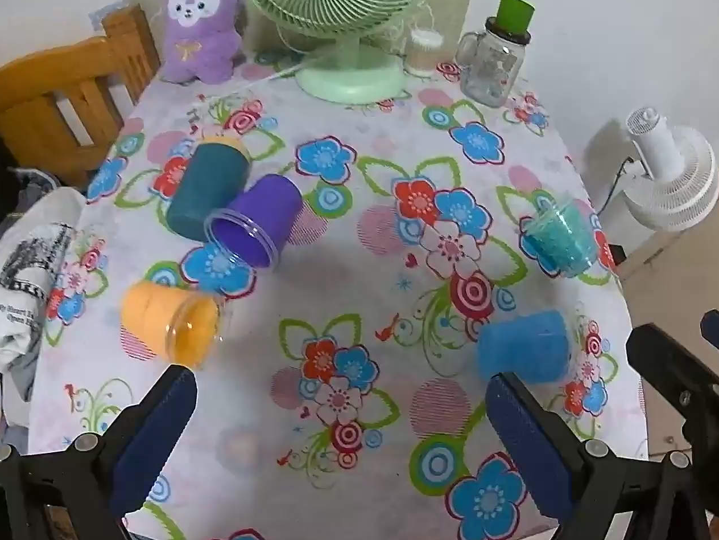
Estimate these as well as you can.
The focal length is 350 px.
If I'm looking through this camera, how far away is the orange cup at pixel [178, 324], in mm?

250 millimeters.

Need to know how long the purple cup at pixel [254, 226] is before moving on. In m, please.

0.090 meters.

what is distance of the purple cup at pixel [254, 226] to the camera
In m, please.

0.286 meters.

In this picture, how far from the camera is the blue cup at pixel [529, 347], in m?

0.257 meters.

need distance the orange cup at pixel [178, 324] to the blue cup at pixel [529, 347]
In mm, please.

285 millimeters.

